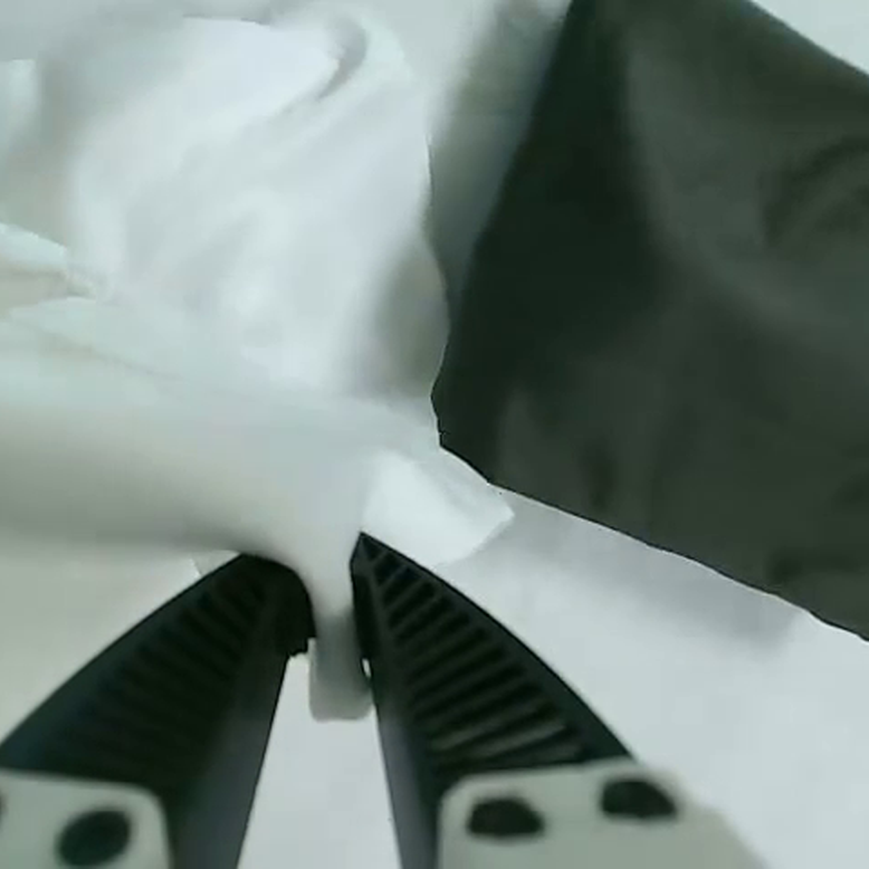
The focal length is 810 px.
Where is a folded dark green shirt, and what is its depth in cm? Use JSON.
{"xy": [701, 308], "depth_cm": 19.9}
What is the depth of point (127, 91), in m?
0.217
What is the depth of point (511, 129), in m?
0.240
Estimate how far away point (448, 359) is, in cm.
20.8
